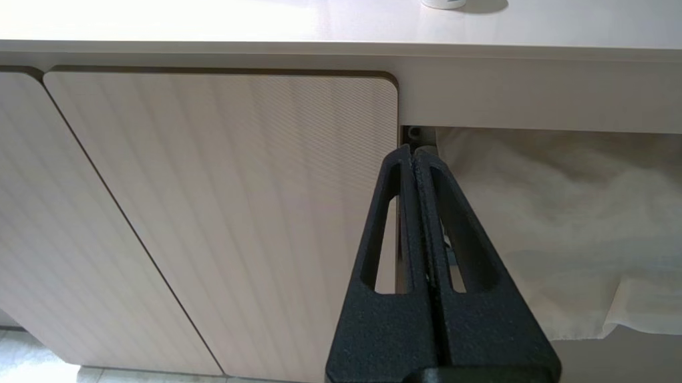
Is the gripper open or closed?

Closed, or very nearly so.

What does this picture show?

It shows a black gripper in front of pale cabinet-like panels and a hanging white sheet of material, beneath a white countertop.

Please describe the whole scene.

A black two-fingered gripper reaches in from the bottom of the view, in front of a piece of furniture with a glossy white top. On the left are two pale panels with rounded corners and faint stripes, and on the right a sheet of thin white material hangs below the top. A bit of light floor shows at the lower left, and the base of a small white object is partly visible on top.

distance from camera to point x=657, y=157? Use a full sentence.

Measured from the camera, point x=657, y=157 is 66.3 centimeters away.

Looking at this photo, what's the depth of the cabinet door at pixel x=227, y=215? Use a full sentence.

The cabinet door at pixel x=227, y=215 lies at roughly 63.5 centimeters from the camera.

